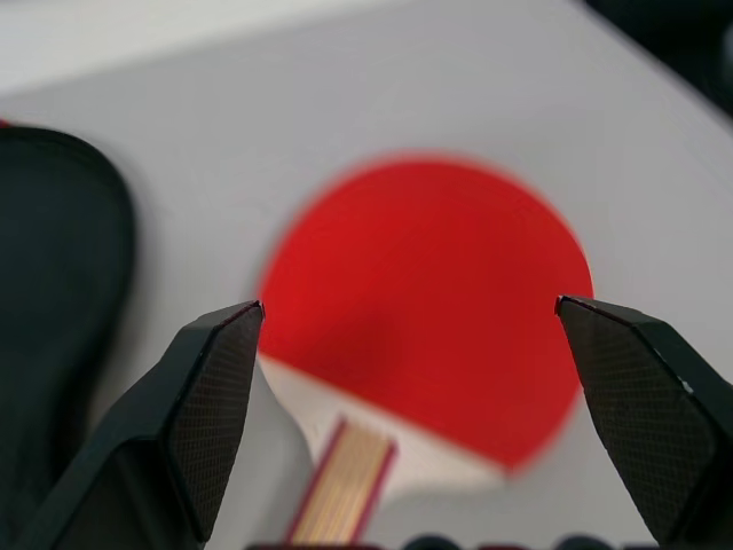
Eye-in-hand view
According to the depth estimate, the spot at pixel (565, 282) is 23.8 cm from the camera.
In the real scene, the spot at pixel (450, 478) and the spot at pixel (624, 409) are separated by 13.2 cm, point to point.
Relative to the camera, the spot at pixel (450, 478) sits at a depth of 19.5 cm.
